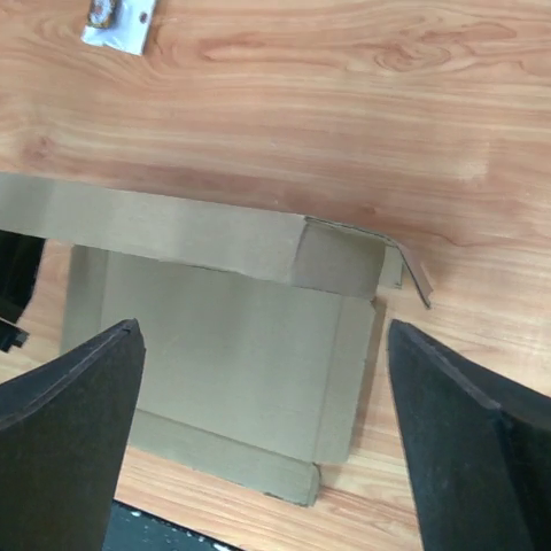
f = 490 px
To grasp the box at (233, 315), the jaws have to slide left.
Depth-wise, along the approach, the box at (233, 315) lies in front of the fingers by 12.4 centimeters.
